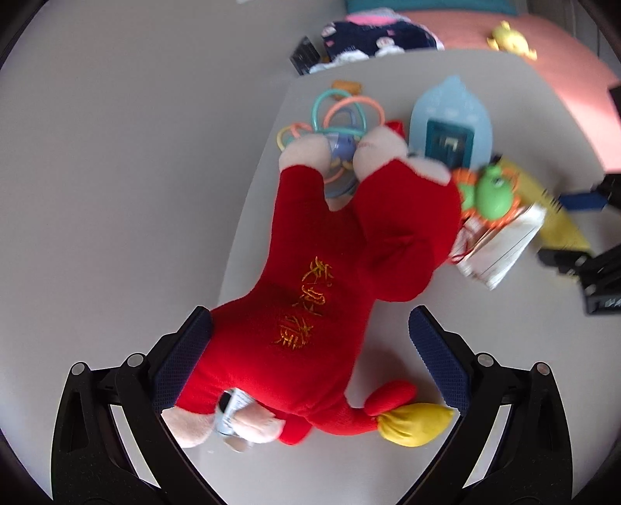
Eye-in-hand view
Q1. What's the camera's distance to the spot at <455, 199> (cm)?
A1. 11.5 cm

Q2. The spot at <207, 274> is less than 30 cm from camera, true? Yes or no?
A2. yes

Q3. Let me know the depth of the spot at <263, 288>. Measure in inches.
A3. 4.8 in

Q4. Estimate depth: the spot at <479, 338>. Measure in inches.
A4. 5.5 in

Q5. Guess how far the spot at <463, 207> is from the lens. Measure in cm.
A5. 15.9 cm

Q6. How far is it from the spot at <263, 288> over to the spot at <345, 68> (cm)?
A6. 43.8 cm

